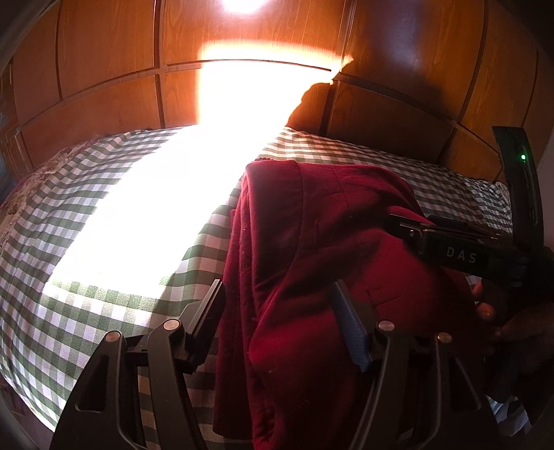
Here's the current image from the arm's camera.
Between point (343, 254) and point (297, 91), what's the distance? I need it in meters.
0.437 meters
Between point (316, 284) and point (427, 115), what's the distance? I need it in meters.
0.595 meters
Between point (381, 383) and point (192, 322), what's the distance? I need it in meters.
0.075 meters
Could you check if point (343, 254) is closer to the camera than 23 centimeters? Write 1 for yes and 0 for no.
1
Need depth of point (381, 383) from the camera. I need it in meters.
0.046 meters
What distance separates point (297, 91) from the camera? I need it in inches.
17.1 inches
